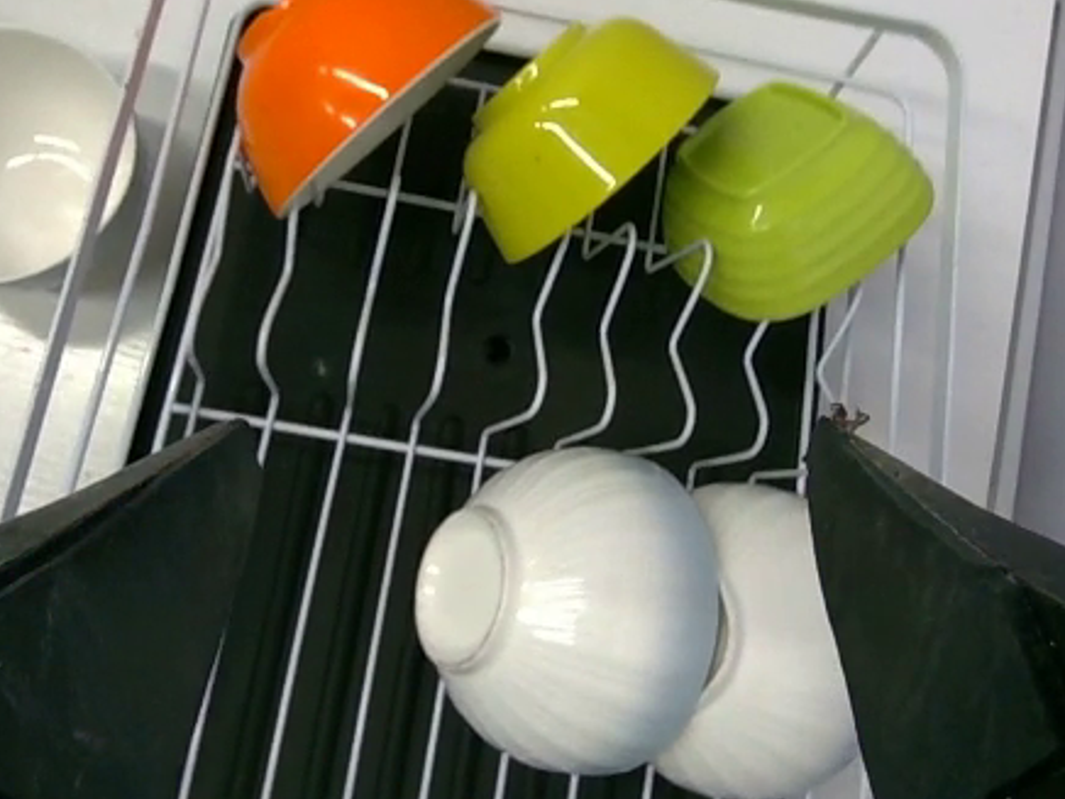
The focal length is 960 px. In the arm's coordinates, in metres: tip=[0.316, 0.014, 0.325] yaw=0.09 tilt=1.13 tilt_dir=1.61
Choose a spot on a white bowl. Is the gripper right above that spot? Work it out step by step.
White bowl: at (567, 587)
Where the gripper would land: (485, 516)
Offset right in the picture: about 0.026 m
Offset up in the picture: about -0.023 m
Picture right, in the arm's axes = (cos(yaw), sin(yaw)) = (cos(0.09), sin(0.09)) = (0.996, 0.090)
Picture up, in the arm's axes = (-sin(yaw), cos(yaw)) = (-0.090, 0.996)
Move = offset right * picture right + offset up * picture up = 0.026 * (0.996, 0.090) + (-0.023) * (-0.090, 0.996) = (0.028, -0.021) m
Target = tip + move = (0.316, 0.014) + (0.028, -0.021) = (0.344, -0.007) m
Length of the move = sqrt(0.028^2 + (-0.021)^2) = 0.035 m
Lined up (within 0.02 m)? 0.035 >= 0.02, so no
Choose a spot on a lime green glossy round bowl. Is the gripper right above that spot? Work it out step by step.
Lime green glossy round bowl: at (799, 186)
Where the gripper would land: (485, 516)
Offset right in the picture: about 0.115 m
Offset up in the picture: about 0.123 m
Picture right, in the arm's axes = (cos(yaw), sin(yaw)) = (cos(0.09), sin(0.09)) = (0.996, 0.090)
Picture up, in the arm's axes = (-sin(yaw), cos(yaw)) = (-0.090, 0.996)
Move = offset right * picture right + offset up * picture up = 0.115 * (0.996, 0.090) + 0.123 * (-0.090, 0.996) = (0.103, 0.133) m
Target = tip + move = (0.316, 0.014) + (0.103, 0.133) = (0.419, 0.147) m
Length of the move = sqrt(0.103^2 + 0.133^2) = 0.168 m
Lined up (within 0.02 m)? 0.168 >= 0.02, so no
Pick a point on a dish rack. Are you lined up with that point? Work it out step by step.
Dish rack: at (399, 362)
Where the gripper would land: (485, 516)
Offset right in the picture: about -0.037 m
Offset up in the picture: about 0.070 m
Picture right, in the arm's axes = (cos(yaw), sin(yaw)) = (cos(0.09), sin(0.09)) = (0.996, 0.090)
Picture up, in the arm's axes = (-sin(yaw), cos(yaw)) = (-0.090, 0.996)
Move = offset right * picture right + offset up * picture up = -0.037 * (0.996, 0.090) + 0.070 * (-0.090, 0.996) = (-0.043, 0.066) m
Target = tip + move = (0.316, 0.014) + (-0.043, 0.066) = (0.273, 0.080) m
Length of the move = sqrt((-0.043)^2 + 0.066^2) = 0.079 m
Lined up (within 0.02 m)? 0.079 >= 0.02, so no
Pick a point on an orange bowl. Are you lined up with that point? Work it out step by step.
Orange bowl: at (355, 50)
Where the gripper would land: (485, 516)
Offset right in the picture: about -0.050 m
Offset up in the picture: about 0.153 m
Picture right, in the arm's axes = (cos(yaw), sin(yaw)) = (cos(0.09), sin(0.09)) = (0.996, 0.090)
Picture up, in the arm's axes = (-sin(yaw), cos(yaw)) = (-0.090, 0.996)
Move = offset right * picture right + offset up * picture up = -0.050 * (0.996, 0.090) + 0.153 * (-0.090, 0.996) = (-0.064, 0.148) m
Target = tip + move = (0.316, 0.014) + (-0.064, 0.148) = (0.252, 0.162) m
Length of the move = sqrt((-0.064)^2 + 0.148^2) = 0.161 m
Lined up (within 0.02 m)? 0.161 >= 0.02, so no
